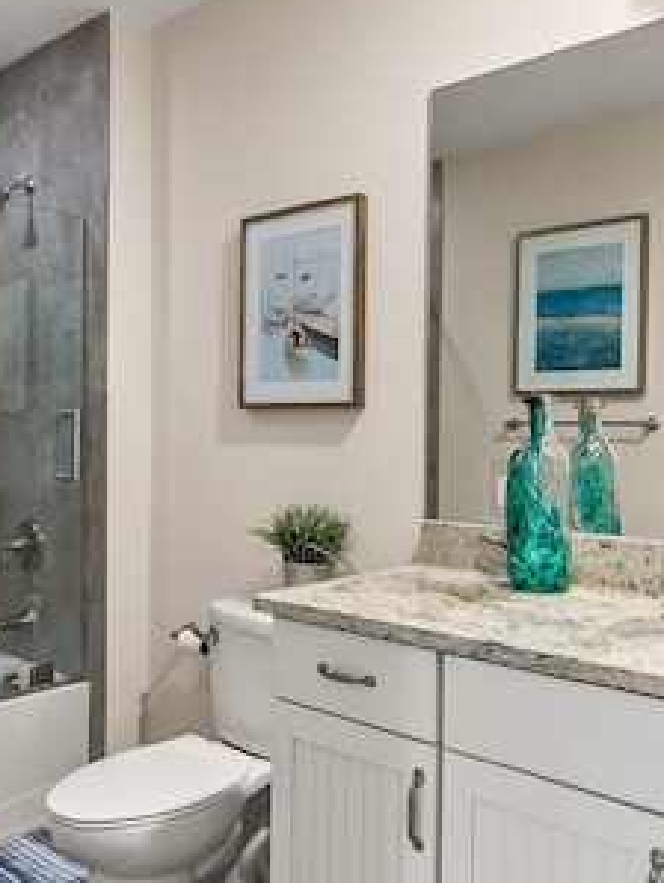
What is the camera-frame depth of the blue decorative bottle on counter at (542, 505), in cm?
180.3
